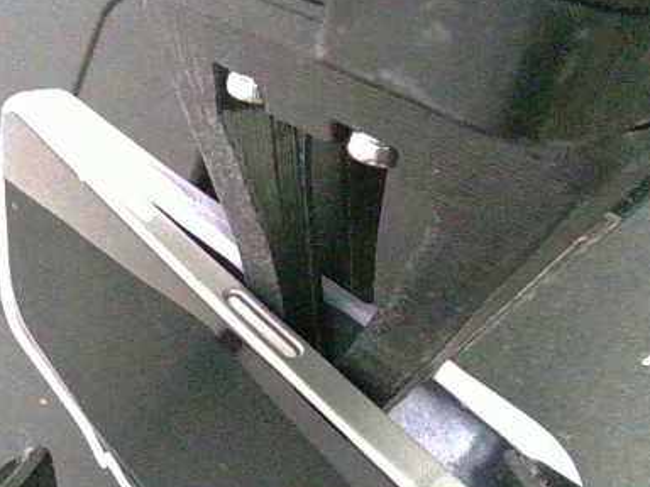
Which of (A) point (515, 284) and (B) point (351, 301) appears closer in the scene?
(A) point (515, 284)

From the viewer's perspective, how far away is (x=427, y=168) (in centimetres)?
6.8

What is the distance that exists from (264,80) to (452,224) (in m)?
0.029

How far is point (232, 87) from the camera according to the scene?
0.284ft

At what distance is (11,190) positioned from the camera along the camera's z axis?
0.510 ft

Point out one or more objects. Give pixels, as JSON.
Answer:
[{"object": "phone", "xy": [185, 413]}]

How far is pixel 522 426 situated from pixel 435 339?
25mm

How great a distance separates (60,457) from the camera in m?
0.221

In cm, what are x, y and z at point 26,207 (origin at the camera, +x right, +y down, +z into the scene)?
(-7.1, -0.9, 15.3)

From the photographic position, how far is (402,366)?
3.58 inches

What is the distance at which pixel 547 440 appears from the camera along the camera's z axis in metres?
0.096

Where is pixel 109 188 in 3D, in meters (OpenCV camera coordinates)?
(-0.041, -0.010, 0.123)

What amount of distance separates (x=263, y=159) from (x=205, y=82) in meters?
0.014

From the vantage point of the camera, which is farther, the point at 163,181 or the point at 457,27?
the point at 163,181

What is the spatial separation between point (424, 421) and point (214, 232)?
0.162 ft

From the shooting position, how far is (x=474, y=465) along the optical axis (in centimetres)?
9.7

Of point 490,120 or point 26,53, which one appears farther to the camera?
point 26,53

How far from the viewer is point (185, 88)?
93 mm
